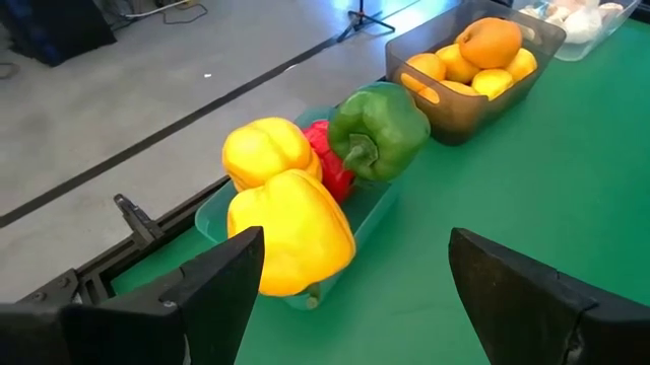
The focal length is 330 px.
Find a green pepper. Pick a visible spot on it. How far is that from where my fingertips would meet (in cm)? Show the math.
Where the fingertips would meet: pixel (358, 243), depth ~ 11.0 cm
Green pepper: pixel (380, 128), depth ~ 24.6 cm
Ahead = object depth - fingertip depth = 24.6 - 11.0 = 13.6 cm
Right of the fingertips ~ 2.9 cm
Down from the fingertips ~ -6.2 cm
Straight-line distance = sqrt(ahead**2 + right**2 + down**2) = sqrt(13.6**2 + 2.9**2 + (-6.2)**2) = 15.2 cm
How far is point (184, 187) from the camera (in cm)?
147.8
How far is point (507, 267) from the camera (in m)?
0.08
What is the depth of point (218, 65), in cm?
201.3
